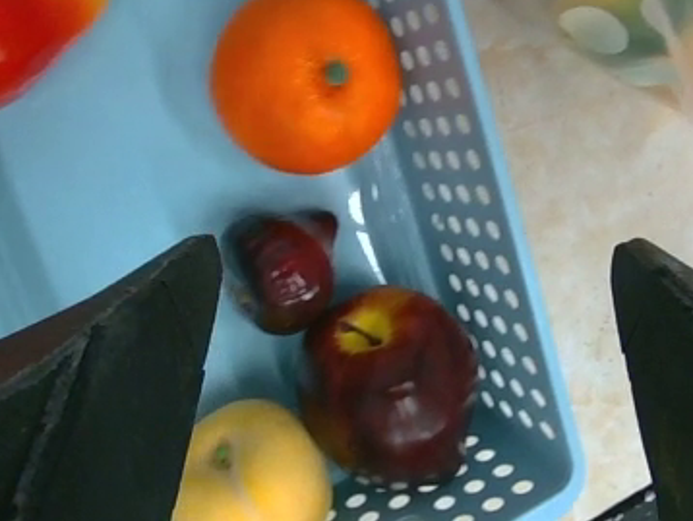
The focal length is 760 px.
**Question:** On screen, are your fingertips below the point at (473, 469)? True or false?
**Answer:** False.

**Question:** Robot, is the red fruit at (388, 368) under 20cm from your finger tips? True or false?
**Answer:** True.

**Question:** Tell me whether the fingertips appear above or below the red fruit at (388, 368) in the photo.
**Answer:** Above.

